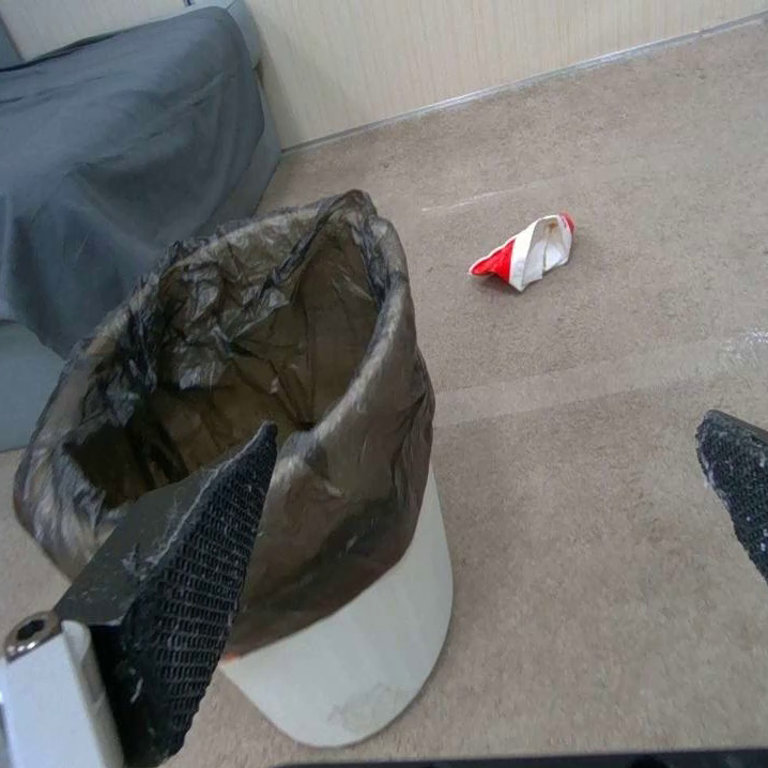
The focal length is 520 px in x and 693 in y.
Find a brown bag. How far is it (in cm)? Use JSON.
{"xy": [277, 319], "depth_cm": 48.7}
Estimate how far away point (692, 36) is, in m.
1.25
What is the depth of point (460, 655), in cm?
48.8
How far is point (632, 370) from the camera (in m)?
0.66
